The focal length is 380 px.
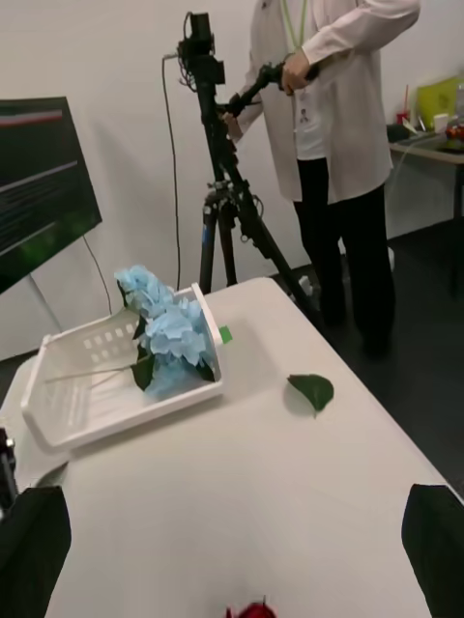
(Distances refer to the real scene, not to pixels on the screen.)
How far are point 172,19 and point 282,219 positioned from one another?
123.8 centimetres

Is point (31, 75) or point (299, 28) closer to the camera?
point (299, 28)

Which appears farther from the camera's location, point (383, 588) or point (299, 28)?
point (299, 28)

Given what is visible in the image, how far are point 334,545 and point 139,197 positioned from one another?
6.997 feet

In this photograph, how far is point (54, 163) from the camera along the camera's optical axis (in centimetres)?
179.8

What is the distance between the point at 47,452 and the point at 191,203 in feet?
6.253

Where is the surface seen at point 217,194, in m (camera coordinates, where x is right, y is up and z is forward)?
(-0.028, 0.357, 1.171)

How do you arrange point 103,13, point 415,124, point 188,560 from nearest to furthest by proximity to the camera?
point 188,560 < point 103,13 < point 415,124

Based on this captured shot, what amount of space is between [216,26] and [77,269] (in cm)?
154.0

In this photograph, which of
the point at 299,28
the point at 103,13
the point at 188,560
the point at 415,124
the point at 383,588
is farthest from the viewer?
the point at 415,124

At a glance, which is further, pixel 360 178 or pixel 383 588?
pixel 360 178

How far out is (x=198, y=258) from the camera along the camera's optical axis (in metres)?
2.511

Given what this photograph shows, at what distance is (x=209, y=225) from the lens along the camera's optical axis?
3.875 feet

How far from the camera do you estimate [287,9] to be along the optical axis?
3.712 ft

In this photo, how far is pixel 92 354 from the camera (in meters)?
0.878

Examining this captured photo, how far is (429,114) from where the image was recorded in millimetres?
2067

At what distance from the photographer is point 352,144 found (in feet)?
3.963

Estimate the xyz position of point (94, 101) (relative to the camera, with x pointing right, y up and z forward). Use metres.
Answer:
(-0.696, 1.095, 1.974)

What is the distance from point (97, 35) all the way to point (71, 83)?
26.0cm

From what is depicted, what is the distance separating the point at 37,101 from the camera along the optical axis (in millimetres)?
1698

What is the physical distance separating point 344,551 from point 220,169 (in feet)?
3.246

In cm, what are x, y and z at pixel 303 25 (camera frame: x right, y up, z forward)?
(22.5, 84.6, 111.4)

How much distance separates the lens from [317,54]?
1.009m
